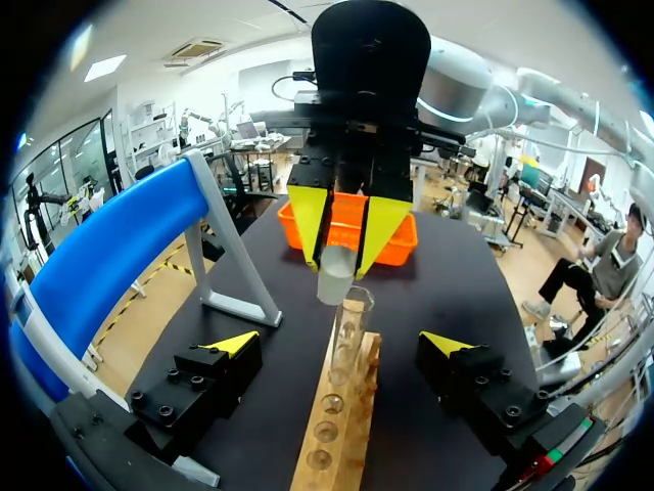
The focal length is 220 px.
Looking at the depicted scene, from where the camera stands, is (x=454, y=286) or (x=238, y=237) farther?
(x=454, y=286)

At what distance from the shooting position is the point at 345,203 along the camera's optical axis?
531 mm

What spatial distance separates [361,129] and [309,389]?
0.297 m

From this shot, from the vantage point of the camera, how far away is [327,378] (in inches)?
7.57

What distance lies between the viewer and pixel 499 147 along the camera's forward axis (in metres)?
1.609

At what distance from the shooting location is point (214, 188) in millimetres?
204

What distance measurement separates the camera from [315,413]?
162 millimetres

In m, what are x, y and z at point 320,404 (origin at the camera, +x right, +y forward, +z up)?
(-0.016, 0.169, -0.140)

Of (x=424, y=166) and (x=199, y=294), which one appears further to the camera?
(x=424, y=166)

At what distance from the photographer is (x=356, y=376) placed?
19.9cm

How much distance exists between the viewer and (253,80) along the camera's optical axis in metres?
4.013

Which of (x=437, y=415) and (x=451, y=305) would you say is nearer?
(x=437, y=415)

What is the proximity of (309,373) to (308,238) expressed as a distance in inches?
9.68

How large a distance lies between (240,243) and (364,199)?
1.129ft

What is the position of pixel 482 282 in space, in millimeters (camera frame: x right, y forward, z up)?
(339, 422, -62)

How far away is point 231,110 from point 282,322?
11.231ft

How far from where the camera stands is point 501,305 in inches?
14.46

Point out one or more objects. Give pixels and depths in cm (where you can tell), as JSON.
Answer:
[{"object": "tube", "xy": [351, 331]}, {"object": "stopper", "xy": [335, 281], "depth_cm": 10.0}]
